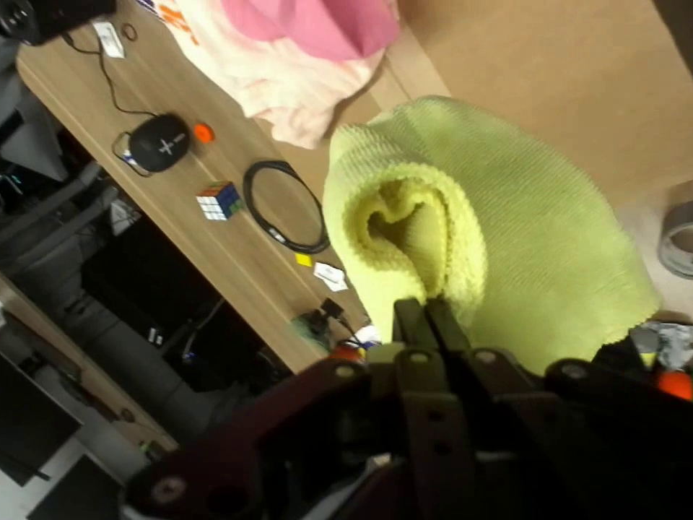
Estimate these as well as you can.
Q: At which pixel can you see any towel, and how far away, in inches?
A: column 556, row 239, 6.8 inches
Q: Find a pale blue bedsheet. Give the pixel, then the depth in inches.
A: I don't see any pale blue bedsheet in this image.
